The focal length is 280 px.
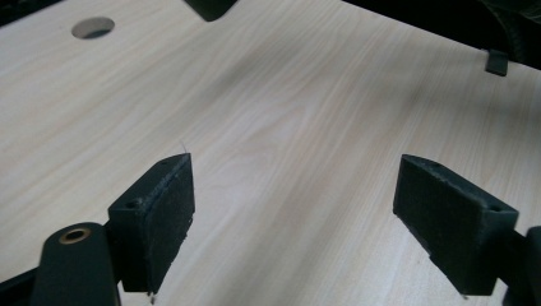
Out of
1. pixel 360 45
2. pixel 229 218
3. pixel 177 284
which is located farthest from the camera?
pixel 360 45

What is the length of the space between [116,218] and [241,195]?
0.523 feet

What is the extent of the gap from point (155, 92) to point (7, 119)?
133 mm

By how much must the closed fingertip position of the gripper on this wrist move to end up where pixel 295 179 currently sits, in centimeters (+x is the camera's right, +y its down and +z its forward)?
(1.1, 1.4, 11.6)

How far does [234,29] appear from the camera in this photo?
0.345 metres

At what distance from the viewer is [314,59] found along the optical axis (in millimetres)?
318

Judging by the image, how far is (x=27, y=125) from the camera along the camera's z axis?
25.1cm

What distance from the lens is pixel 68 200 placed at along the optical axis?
0.697 ft

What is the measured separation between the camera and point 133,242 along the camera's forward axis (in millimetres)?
63

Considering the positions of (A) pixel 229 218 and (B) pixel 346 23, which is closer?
(A) pixel 229 218

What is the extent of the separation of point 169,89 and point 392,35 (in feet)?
0.922

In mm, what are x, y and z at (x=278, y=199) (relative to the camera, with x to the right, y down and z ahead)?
(6, 37, 219)

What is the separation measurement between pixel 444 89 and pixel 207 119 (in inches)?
9.90

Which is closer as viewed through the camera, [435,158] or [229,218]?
[229,218]

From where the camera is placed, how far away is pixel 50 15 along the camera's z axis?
350mm

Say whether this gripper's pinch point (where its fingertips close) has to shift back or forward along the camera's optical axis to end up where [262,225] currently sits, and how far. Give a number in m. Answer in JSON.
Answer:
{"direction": "forward", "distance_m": 0.094}

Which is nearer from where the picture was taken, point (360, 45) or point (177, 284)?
point (177, 284)

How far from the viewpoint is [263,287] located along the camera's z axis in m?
0.184

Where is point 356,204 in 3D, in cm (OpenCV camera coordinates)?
(6.8, 4.1, 21.8)

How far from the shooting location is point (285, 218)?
0.211 metres

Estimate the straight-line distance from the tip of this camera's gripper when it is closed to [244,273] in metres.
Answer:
0.109

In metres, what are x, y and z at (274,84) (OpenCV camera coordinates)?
(0.005, -0.072, 0.292)

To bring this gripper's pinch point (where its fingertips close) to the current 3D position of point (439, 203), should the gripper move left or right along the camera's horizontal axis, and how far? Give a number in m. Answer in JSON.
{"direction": "right", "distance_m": 0.038}

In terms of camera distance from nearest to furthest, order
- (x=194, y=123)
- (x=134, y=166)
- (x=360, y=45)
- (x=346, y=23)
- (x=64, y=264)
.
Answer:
(x=64, y=264), (x=134, y=166), (x=194, y=123), (x=360, y=45), (x=346, y=23)

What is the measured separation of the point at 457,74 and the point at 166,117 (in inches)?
12.52

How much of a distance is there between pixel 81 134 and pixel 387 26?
375 millimetres

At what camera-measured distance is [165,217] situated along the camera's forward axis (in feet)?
0.238
